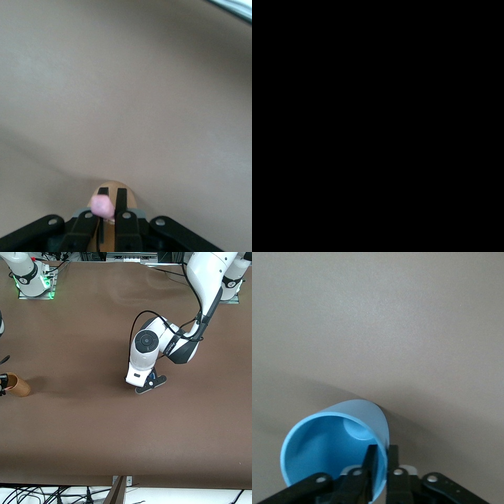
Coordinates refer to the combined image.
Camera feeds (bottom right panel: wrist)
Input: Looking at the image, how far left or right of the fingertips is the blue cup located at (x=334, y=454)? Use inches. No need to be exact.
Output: left 2 in
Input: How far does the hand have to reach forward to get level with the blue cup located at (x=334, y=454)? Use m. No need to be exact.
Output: roughly 0.04 m
